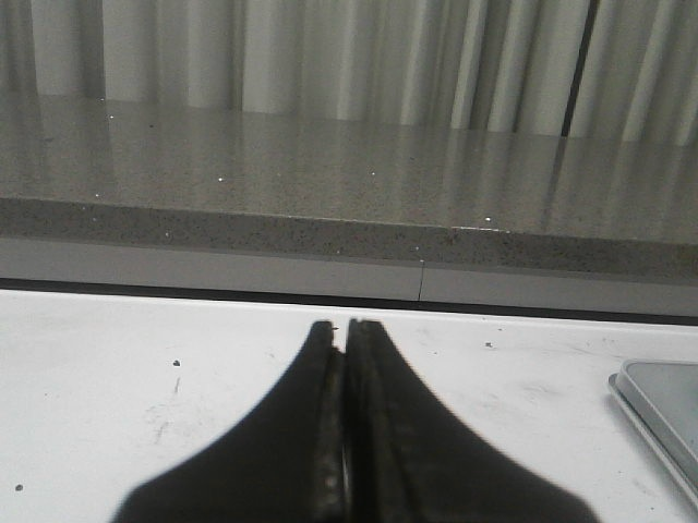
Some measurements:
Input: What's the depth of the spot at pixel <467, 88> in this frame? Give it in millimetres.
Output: 995 millimetres.
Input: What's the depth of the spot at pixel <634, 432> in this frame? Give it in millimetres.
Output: 406 millimetres.
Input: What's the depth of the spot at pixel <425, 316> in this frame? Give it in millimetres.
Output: 550 millimetres.
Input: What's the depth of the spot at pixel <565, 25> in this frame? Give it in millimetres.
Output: 962 millimetres.
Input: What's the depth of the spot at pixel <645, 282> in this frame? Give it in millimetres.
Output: 568 millimetres.
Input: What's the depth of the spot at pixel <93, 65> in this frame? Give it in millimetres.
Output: 1031 millimetres.
